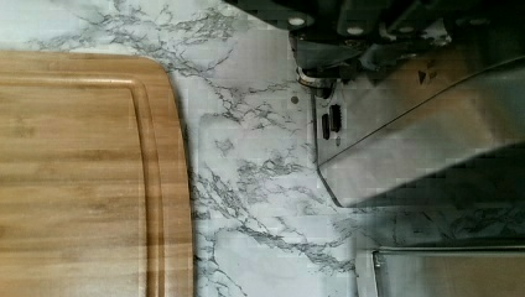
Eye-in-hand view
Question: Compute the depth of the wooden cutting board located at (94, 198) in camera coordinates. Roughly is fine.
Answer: It's about 225 millimeters away.

